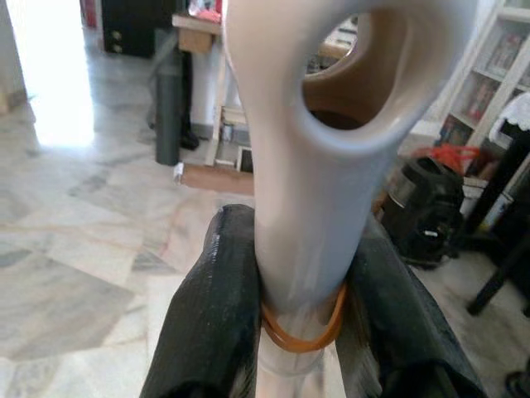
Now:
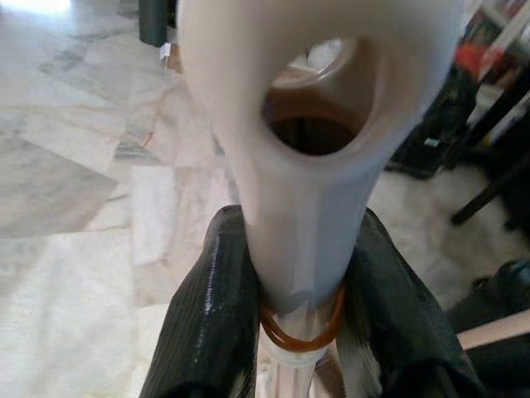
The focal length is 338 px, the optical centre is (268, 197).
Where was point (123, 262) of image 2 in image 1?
[138, 378]
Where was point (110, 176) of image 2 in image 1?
[127, 288]
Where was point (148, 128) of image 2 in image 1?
[163, 239]
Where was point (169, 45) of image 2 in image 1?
[182, 164]
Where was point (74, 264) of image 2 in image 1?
[89, 384]
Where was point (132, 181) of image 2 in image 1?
[148, 291]
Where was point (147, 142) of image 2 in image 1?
[163, 252]
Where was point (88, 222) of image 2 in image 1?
[104, 337]
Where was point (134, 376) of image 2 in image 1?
out of view
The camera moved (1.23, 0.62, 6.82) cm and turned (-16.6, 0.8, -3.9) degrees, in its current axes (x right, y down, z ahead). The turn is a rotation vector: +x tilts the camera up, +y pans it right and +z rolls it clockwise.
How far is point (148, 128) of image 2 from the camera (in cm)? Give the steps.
Match in image 1: (163, 239)
Lens distortion: small
With the camera's turn undone = (163, 239) rotated by (16.6, -0.8, 3.9) degrees = (157, 133)
Disparity in x = 157 − 148 = 9 px, too small to triangulate
Estimated depth ≈ 121.3 cm
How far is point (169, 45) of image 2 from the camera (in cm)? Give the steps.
Match in image 1: (182, 164)
Lens distortion: small
With the camera's turn undone = (182, 164) rotated by (16.6, -0.8, 3.9) degrees = (176, 52)
Disparity in x = 176 − 169 = 7 px, too small to triangulate
Estimated depth ≈ 141.6 cm
